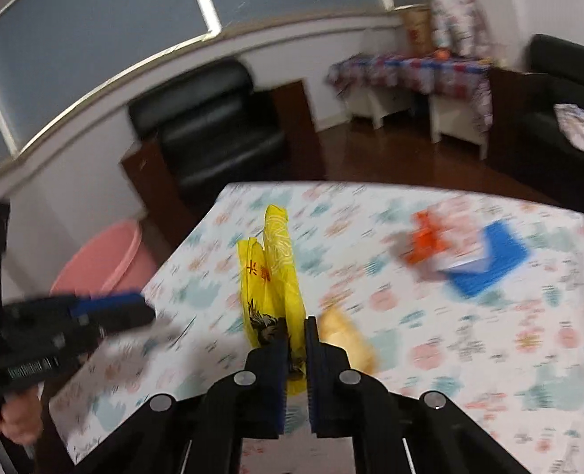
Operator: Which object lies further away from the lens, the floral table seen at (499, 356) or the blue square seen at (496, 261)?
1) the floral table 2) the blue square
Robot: 2
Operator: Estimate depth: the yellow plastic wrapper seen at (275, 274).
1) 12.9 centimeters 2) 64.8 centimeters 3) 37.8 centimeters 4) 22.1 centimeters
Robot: 1
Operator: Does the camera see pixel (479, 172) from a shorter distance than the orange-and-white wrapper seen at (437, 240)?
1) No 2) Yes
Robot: 1
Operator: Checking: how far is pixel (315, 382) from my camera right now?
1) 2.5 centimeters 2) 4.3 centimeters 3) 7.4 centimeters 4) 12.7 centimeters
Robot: 3
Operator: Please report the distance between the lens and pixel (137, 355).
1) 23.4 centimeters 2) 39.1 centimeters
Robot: 1
